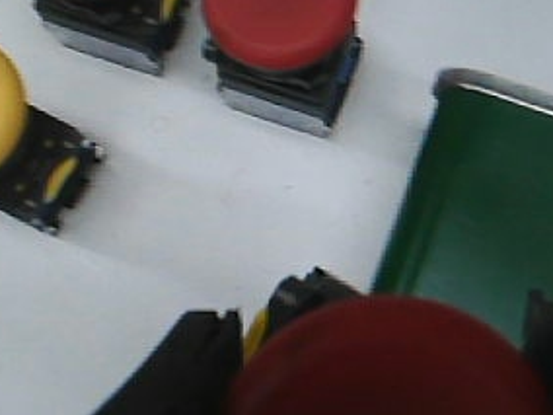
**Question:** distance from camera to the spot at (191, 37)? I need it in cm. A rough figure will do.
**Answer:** 31 centimeters

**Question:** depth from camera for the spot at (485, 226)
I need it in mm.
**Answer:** 220 millimeters

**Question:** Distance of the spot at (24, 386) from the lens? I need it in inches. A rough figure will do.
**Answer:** 11 inches

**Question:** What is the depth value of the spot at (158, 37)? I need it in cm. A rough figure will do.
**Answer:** 28 centimeters

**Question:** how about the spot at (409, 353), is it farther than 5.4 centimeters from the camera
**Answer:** yes

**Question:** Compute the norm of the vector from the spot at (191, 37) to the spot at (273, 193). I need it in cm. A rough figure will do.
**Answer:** 6 centimeters

